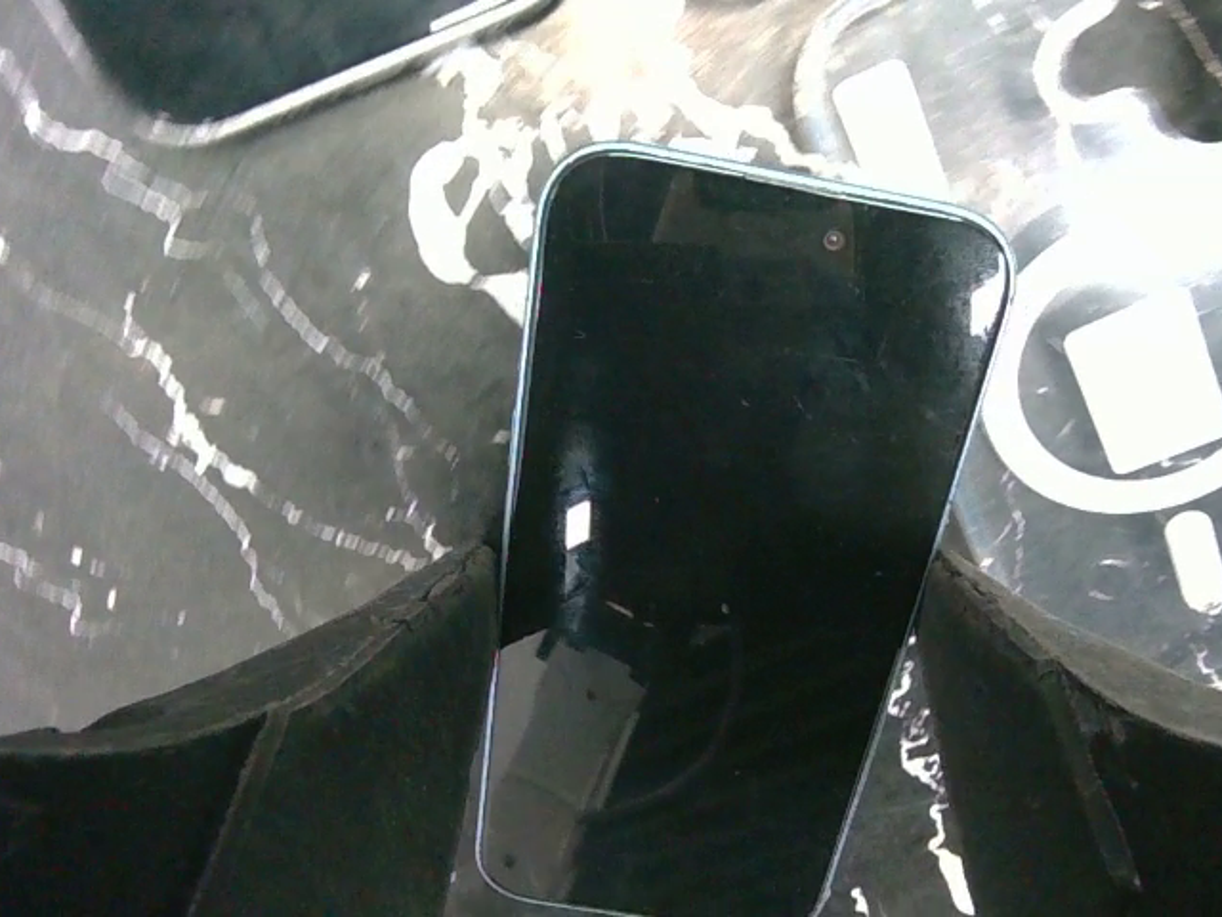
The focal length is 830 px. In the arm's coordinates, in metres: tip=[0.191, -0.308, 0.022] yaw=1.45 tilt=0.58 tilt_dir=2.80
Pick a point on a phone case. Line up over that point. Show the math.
Phone case: at (1165, 134)
Where the gripper would land: (707, 564)
Gap right in the picture ≈ 0.080 m
Gap up in the picture ≈ 0.074 m
Picture right, in the arm's axes = (cos(yaw), sin(yaw)) = (cos(1.45), sin(1.45)) = (0.121, 0.993)
Picture up, in the arm's axes = (-sin(yaw), cos(yaw)) = (-0.993, 0.121)
Move = gap right × picture right + gap up × picture up = 0.080 × (0.121, 0.993) + 0.074 × (-0.993, 0.121) = (-0.064, 0.088) m
Goal = tip + move = (0.191, -0.308) + (-0.064, 0.088) = (0.127, -0.220) m
Length of the move = √((-0.064)² + 0.088²) = 0.109 m
Lined up before the move (within 0.02 m)? 0.109 ≥ 0.02, so no
